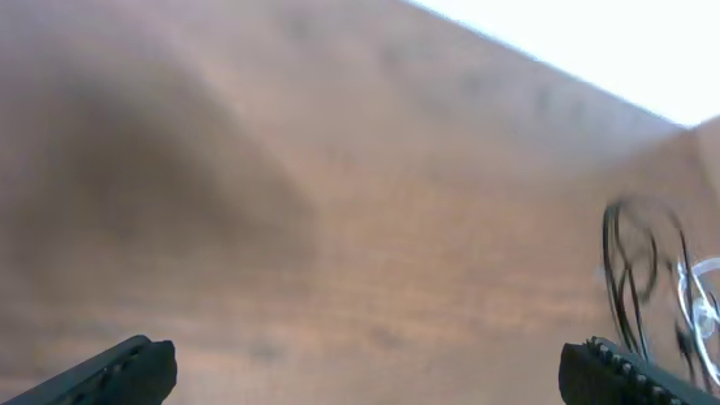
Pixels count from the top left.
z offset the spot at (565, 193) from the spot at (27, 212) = 28.4 cm
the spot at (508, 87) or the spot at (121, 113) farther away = the spot at (508, 87)
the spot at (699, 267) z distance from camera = 63.7 cm
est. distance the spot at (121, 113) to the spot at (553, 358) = 39.2 cm
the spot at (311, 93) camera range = 33.7 cm
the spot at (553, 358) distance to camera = 37.6 cm
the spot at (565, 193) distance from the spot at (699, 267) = 34.1 cm
